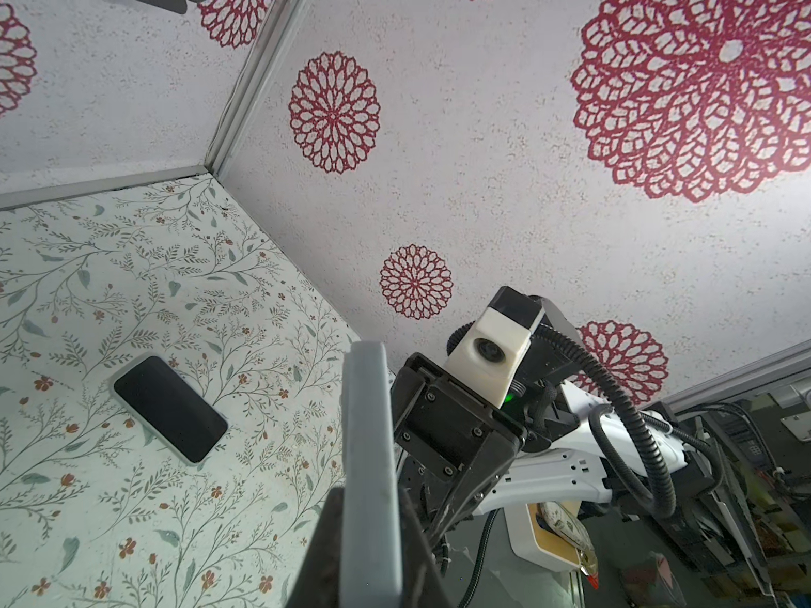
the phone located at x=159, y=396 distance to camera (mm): 471
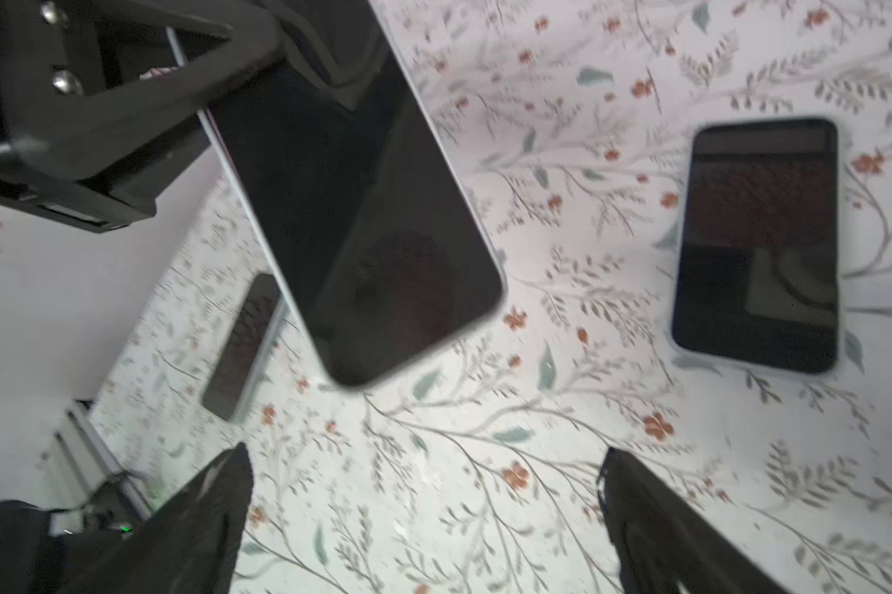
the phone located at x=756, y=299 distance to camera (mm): 214
